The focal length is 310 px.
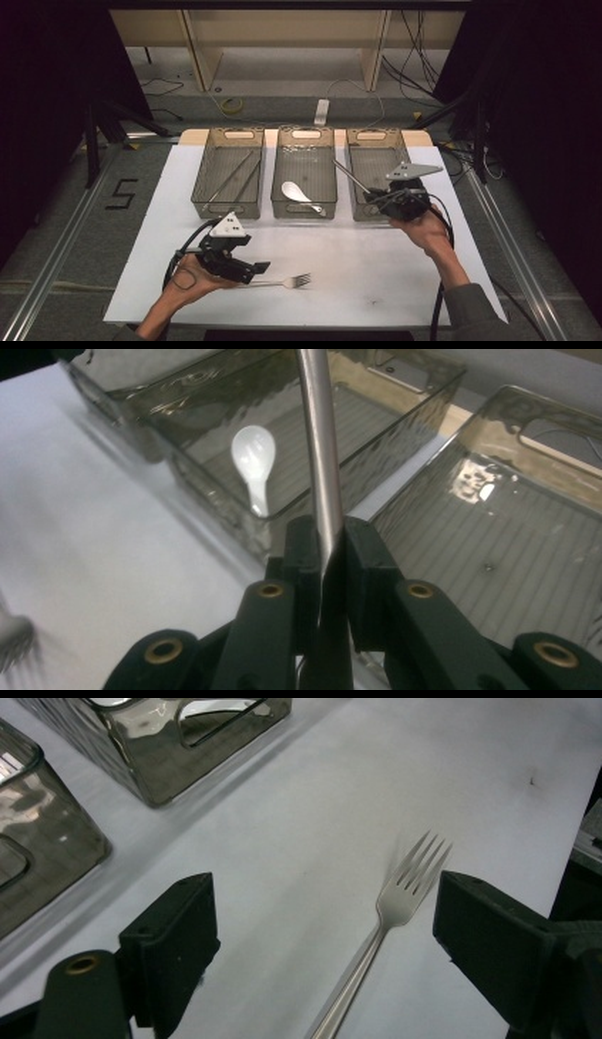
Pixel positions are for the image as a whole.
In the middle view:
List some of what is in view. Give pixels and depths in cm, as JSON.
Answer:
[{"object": "metal rod", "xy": [322, 461], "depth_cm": 9.0}]

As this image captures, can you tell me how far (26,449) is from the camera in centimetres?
33.2

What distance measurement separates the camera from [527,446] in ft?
0.960

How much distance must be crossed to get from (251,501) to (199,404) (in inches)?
4.00

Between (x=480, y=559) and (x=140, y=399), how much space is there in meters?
0.324

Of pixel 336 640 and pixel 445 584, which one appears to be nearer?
pixel 336 640

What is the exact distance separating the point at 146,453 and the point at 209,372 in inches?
4.04

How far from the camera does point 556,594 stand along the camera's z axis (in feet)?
0.789

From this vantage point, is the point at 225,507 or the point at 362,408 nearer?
the point at 225,507

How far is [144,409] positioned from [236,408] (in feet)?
0.278

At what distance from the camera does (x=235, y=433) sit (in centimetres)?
33.0

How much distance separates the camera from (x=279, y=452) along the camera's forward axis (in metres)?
0.329

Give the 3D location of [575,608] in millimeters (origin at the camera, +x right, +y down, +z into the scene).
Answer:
(210, 68, 234)

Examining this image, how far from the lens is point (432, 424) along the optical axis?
317mm

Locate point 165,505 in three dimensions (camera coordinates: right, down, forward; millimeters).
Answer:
(-127, -13, 288)

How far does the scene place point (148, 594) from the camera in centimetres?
23.8

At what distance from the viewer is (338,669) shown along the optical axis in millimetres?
81
